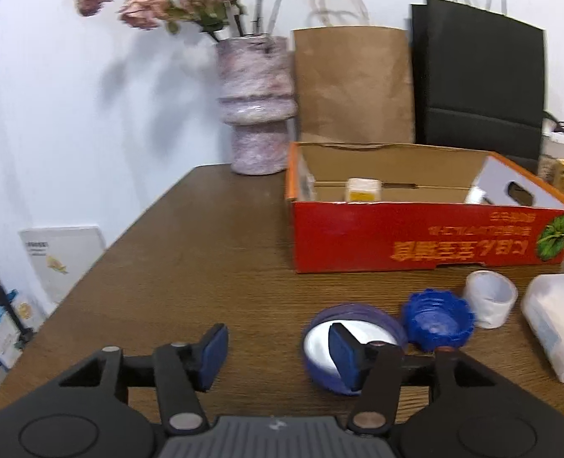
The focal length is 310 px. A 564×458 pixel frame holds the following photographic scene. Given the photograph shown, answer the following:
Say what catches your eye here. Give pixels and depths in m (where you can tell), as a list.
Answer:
- blue cap [437, 323]: 0.197 m
- small yellow-and-white tub [362, 189]: 0.378 m
- purple lid [322, 350]

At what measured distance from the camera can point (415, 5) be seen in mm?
429

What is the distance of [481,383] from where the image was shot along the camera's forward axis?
0.228 feet

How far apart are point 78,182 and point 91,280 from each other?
0.602m

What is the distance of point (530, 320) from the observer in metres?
0.189

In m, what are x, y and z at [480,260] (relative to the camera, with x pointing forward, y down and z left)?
(0.269, 0.028, -0.200)

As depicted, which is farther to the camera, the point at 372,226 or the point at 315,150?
the point at 315,150

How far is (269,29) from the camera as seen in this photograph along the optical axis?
527mm

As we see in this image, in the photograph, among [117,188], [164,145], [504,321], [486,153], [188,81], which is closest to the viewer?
[504,321]

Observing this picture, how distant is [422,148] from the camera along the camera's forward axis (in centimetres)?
44.6

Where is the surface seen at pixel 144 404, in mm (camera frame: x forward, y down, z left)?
(166, 112, 90)

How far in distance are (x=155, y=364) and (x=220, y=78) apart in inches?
19.97

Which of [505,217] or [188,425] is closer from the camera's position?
[188,425]

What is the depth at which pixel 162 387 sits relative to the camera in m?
0.069

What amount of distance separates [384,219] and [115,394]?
23.3 centimetres

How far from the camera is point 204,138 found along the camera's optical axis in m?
0.652

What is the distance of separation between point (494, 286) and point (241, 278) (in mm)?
231

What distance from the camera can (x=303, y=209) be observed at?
25.1 centimetres
